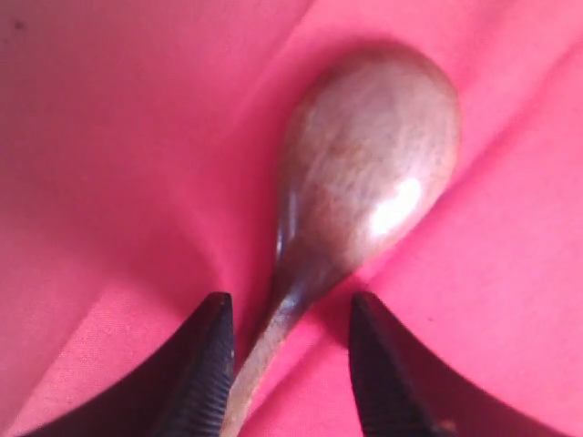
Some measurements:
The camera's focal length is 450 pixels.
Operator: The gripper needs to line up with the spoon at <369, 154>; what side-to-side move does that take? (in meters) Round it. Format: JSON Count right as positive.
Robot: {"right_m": 0.02}
